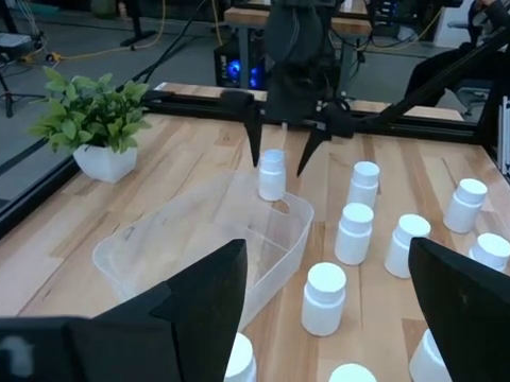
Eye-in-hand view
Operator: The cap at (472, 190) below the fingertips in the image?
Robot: no
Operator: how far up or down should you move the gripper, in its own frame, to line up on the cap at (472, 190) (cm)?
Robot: 9.5 centimetres down
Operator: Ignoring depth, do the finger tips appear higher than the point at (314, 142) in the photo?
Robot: no
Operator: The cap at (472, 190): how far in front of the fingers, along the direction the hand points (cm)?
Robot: 33.5 centimetres
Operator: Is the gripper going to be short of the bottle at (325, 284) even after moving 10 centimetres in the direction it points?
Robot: yes
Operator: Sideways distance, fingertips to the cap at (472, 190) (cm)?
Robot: 21.6 centimetres to the right
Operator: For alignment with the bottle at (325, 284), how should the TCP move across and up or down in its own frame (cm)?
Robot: 1.2 centimetres to the right, 12.8 centimetres down
